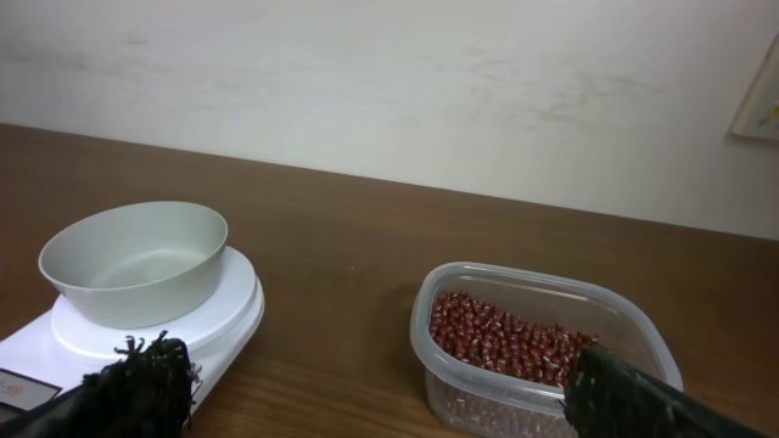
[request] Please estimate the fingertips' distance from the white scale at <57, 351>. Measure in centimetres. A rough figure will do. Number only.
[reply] 29
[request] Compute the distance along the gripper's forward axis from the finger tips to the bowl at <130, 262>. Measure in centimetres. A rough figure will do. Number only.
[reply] 21
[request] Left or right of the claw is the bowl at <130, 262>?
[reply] left
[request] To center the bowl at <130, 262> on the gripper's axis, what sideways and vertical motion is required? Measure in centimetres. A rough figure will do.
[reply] 22 to the left, 10 down
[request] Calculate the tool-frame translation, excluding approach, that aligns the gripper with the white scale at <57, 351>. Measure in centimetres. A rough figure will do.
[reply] 23 to the left, 12 down
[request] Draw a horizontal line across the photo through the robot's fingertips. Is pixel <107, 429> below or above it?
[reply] below
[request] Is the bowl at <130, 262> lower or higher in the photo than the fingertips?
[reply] higher
